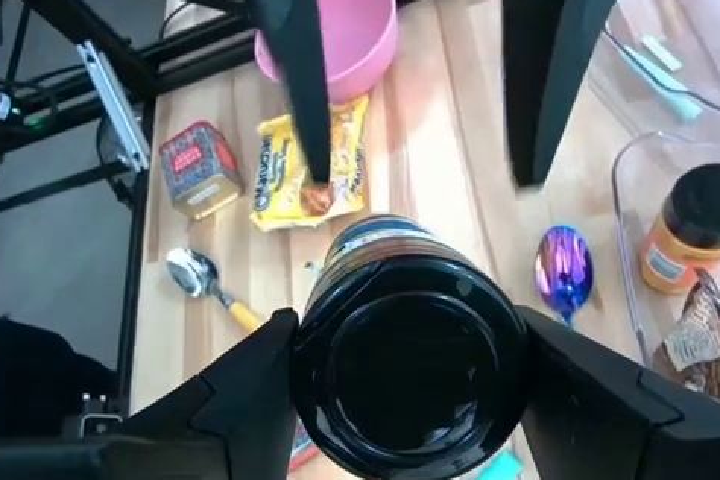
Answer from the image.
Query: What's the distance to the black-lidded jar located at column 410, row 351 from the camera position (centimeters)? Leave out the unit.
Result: 8.7
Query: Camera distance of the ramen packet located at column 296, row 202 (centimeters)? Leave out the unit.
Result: 46.0
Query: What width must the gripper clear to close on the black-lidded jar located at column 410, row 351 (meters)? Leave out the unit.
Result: 0.043
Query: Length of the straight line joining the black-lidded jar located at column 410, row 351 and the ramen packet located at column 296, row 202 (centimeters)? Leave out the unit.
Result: 38.5
